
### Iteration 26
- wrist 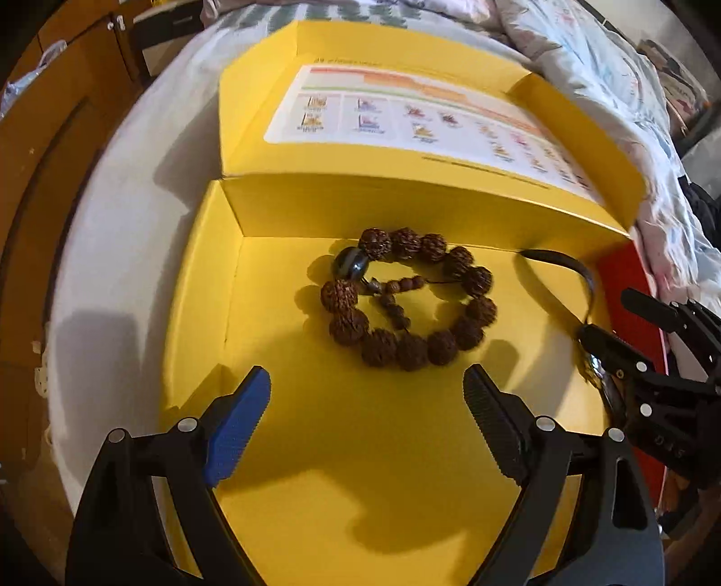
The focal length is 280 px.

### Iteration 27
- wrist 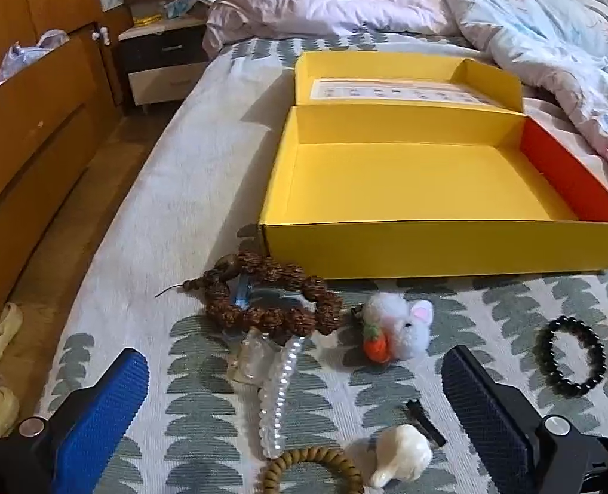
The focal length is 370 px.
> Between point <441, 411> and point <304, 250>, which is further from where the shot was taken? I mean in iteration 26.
Point <304, 250> is the more distant one.
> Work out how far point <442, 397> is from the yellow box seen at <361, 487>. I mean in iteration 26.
About 6.8 cm, straight-line.
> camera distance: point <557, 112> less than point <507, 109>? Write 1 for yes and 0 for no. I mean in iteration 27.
0
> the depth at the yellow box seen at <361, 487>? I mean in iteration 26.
I'd estimate 12.2 cm.
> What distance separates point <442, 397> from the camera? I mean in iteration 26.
Looks like 14.5 cm.
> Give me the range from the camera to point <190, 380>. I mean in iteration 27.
Around 23.5 cm.
